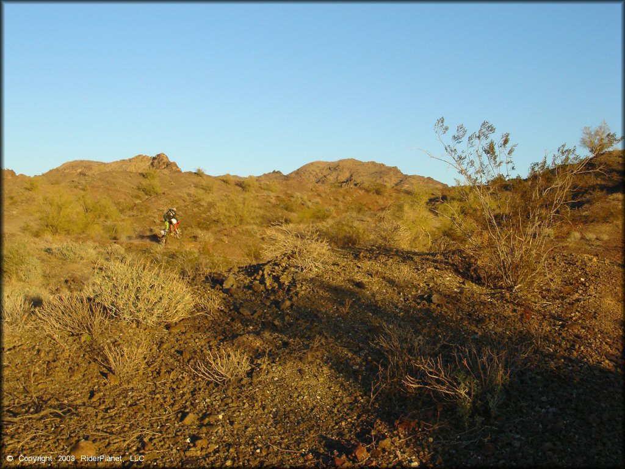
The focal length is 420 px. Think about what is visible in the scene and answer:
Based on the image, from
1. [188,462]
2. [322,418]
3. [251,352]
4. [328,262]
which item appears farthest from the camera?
[328,262]

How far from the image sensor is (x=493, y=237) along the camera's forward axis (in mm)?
6582

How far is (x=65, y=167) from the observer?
61.9 metres

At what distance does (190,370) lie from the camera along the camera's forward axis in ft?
16.0

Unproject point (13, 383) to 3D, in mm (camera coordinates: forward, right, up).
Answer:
(4551, -3209, -1603)

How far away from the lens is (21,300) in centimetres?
594

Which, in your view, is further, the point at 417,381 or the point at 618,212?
the point at 618,212

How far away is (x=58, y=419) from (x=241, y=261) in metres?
11.2

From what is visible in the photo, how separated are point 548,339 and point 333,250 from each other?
4.87m

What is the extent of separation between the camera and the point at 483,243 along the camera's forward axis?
24.6ft

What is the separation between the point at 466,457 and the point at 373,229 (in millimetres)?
10952

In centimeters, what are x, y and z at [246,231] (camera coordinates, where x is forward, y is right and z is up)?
(2323, -360, 15)

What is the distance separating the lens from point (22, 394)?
4.33 metres

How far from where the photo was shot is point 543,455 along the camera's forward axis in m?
3.35

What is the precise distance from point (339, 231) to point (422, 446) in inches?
459

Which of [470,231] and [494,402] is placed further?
[470,231]

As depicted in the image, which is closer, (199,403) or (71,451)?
(71,451)

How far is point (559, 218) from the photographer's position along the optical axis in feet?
27.0

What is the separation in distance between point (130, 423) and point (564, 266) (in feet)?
23.1

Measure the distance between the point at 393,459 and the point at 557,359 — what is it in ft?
7.56

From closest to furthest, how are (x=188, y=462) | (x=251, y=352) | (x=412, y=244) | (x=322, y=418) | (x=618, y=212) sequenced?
(x=188, y=462)
(x=322, y=418)
(x=251, y=352)
(x=412, y=244)
(x=618, y=212)

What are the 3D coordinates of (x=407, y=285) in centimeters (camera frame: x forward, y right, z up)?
(690, 155, -83)

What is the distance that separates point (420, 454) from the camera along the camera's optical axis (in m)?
3.54
